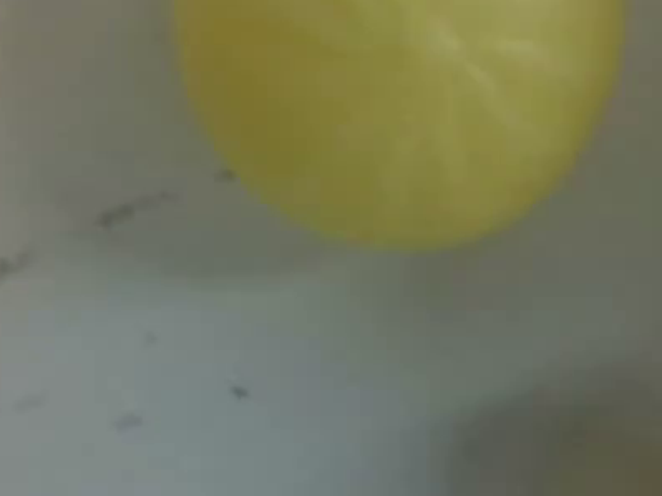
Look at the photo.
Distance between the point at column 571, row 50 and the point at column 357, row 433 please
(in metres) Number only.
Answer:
0.067
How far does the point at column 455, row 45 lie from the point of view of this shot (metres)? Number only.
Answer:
0.162
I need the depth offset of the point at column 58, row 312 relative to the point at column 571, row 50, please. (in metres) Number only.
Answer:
0.032
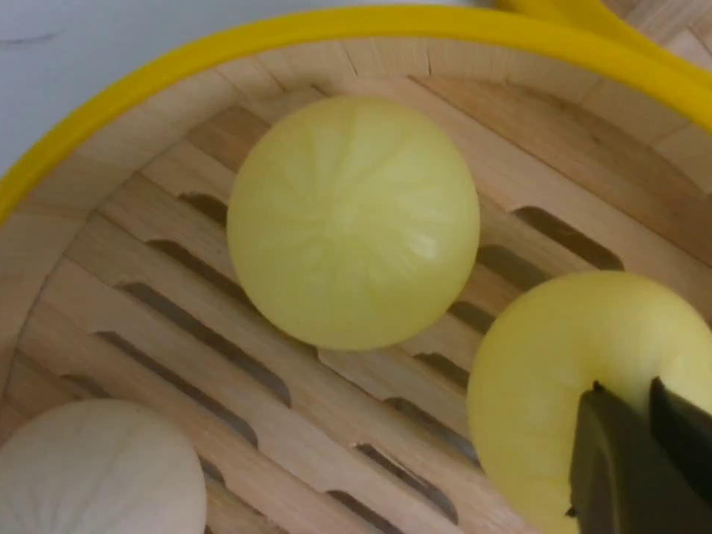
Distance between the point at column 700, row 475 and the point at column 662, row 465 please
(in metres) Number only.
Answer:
0.005
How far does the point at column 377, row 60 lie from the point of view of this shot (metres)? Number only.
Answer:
0.150
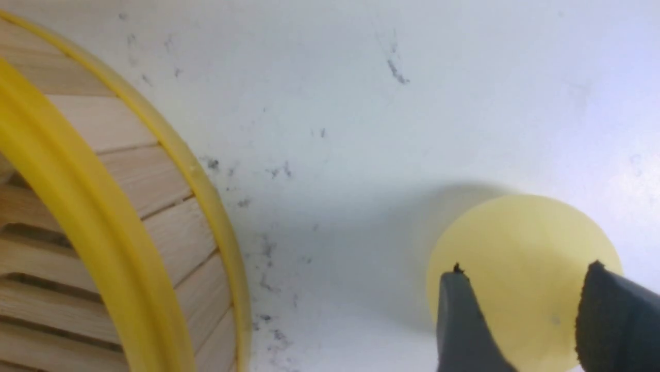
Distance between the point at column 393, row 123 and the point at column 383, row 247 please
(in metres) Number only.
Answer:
0.043
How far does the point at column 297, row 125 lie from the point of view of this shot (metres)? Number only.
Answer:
0.158
